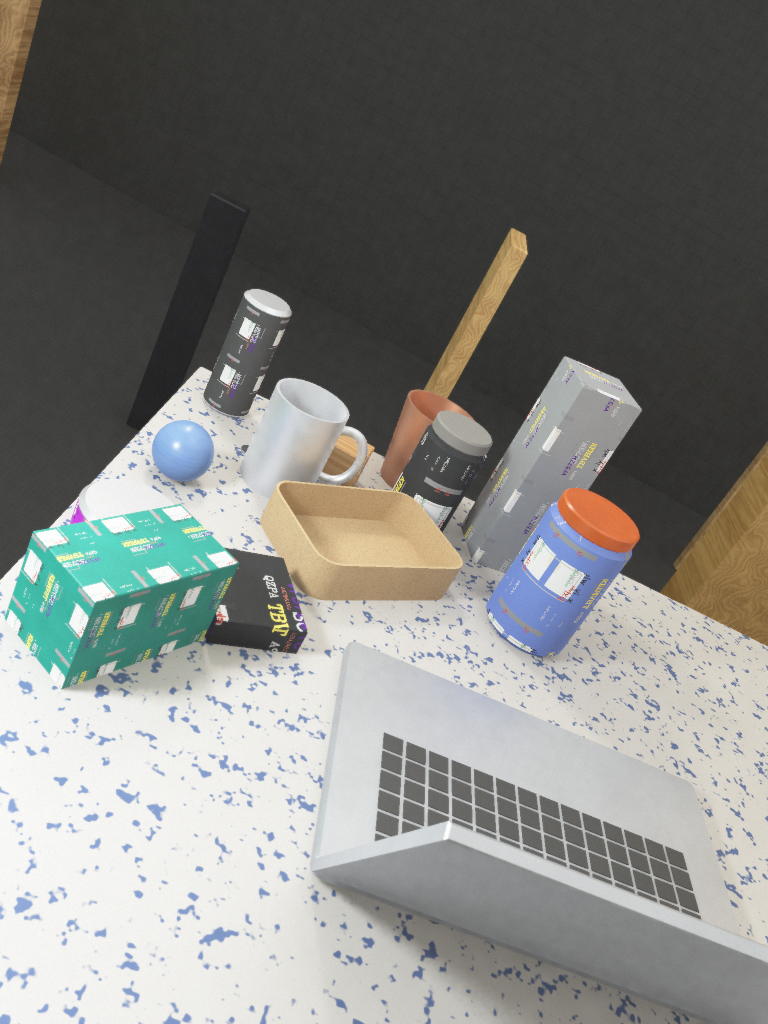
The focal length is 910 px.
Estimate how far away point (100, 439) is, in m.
2.444
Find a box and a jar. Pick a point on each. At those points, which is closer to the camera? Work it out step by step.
Box: at (259, 607), depth ≈ 71.3 cm
Jar: at (561, 572), depth ≈ 83.5 cm
Comparison: 71.3 < 83.5
Closer to the camera: box
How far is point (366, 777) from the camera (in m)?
0.636
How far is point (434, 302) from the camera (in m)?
4.041
